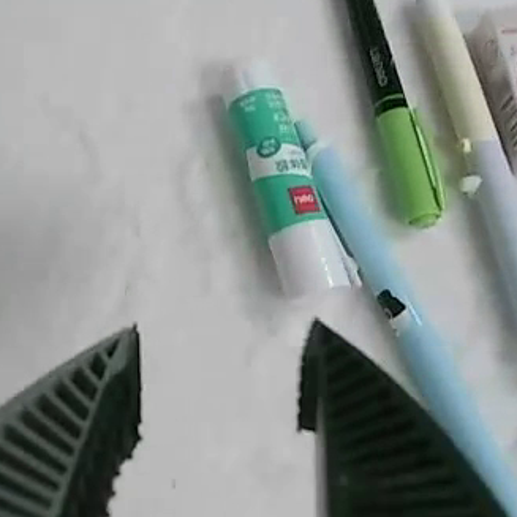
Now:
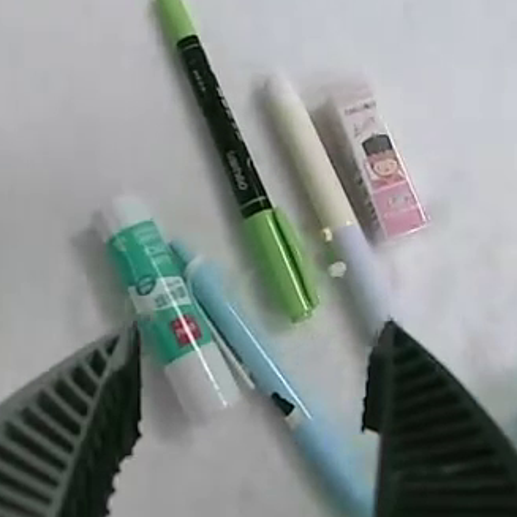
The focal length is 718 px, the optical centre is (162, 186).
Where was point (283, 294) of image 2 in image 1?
[409, 194]
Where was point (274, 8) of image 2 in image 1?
out of view
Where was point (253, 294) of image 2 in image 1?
[371, 197]
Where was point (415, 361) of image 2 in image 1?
on the gripper
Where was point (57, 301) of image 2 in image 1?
[164, 164]
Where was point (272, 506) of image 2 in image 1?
hidden
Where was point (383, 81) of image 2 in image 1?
out of view
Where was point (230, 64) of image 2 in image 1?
out of view
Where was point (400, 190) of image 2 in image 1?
out of view
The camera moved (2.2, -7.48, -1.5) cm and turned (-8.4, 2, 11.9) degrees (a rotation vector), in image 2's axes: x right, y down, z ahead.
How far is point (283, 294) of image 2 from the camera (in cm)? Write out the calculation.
Same point in image 1: (409, 194)
Lens distortion: small
Without the rotation = (409, 194) rotated by (8.4, -2, -11.9) degrees = (370, 40)
Shift in y = 40 − 294 = -254 px
Pixels from centre = 40 − 186 = -146 px
Depth = (focal length × move down − pixels from centre × move ahead) / shift = (718 × (-7.48) − (-146) × (-1.5)) / (-254) = (-5370.64 − 219) / (-254) = -5589.64 / (-254) = 22.0 cm
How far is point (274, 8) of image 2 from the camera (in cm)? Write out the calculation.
Same point in image 1: out of view, so can't triangulate
Depth by eye ≈ 24.0 cm
